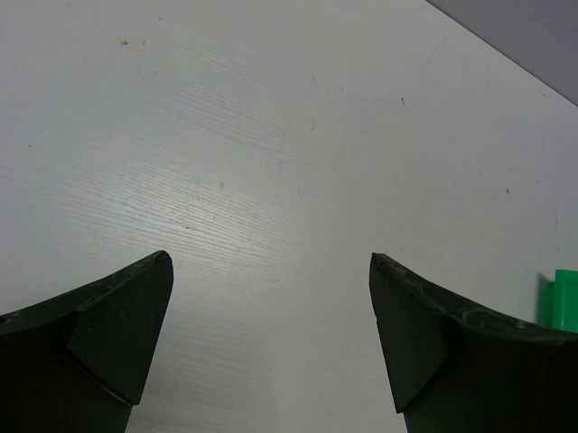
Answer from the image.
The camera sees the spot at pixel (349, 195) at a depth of 0.387 m.
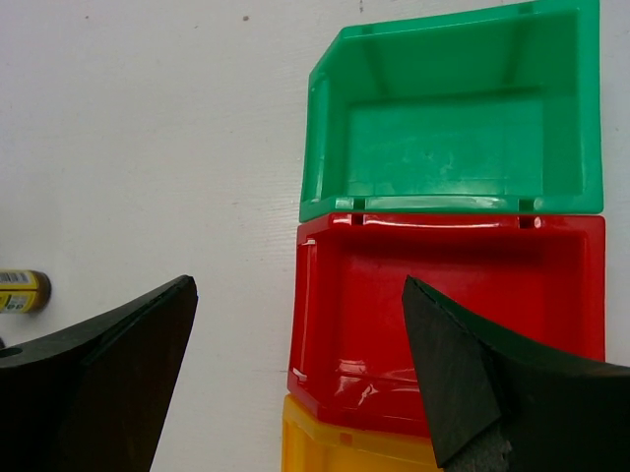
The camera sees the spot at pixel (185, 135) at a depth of 0.369 m.
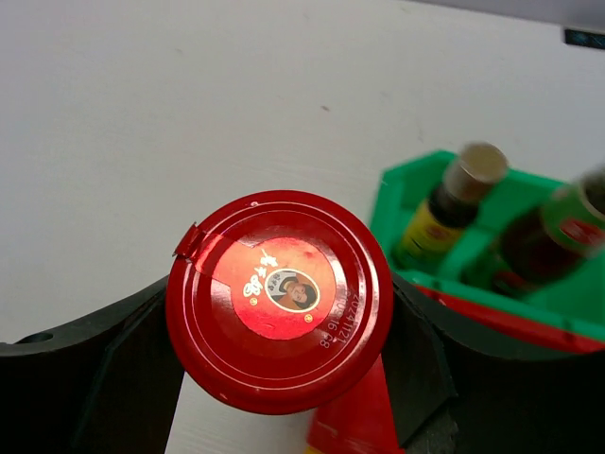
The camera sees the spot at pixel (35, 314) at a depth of 0.329 m.
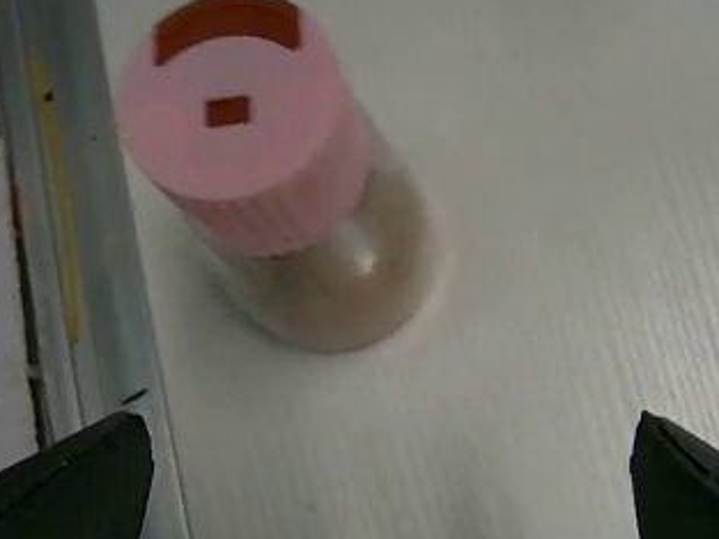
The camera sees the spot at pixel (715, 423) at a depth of 0.248 m.
